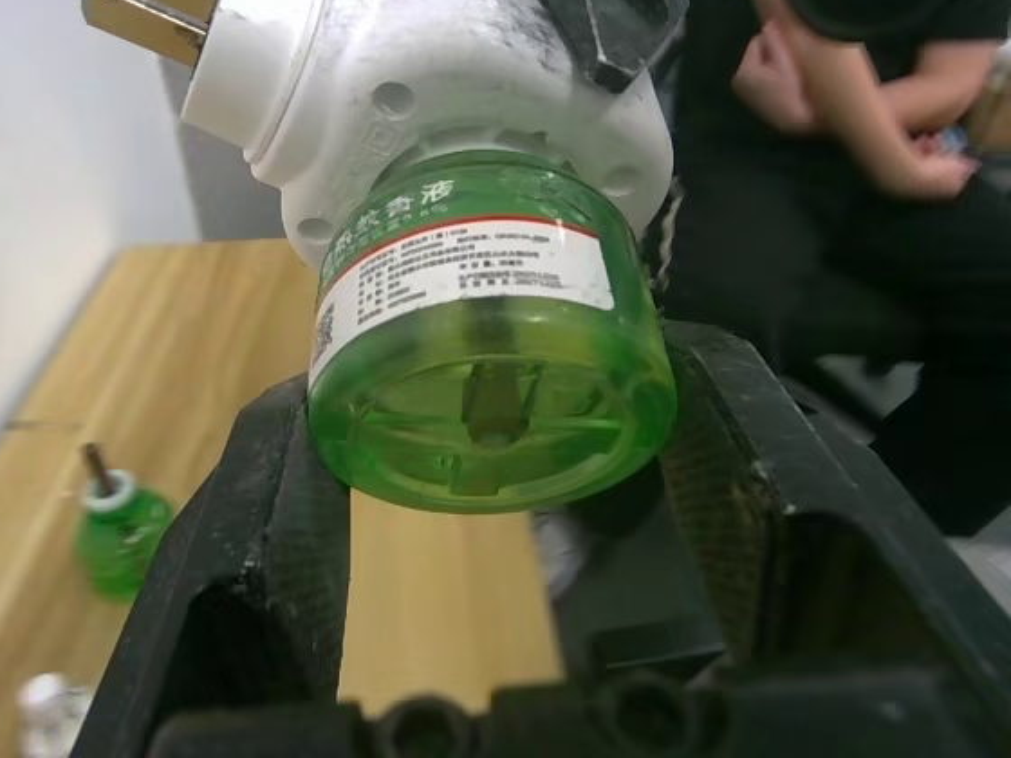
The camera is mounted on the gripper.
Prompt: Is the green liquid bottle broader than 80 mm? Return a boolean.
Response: false

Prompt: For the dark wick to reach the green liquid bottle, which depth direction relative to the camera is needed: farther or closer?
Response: closer

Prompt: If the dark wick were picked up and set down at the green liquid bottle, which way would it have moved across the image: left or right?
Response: right

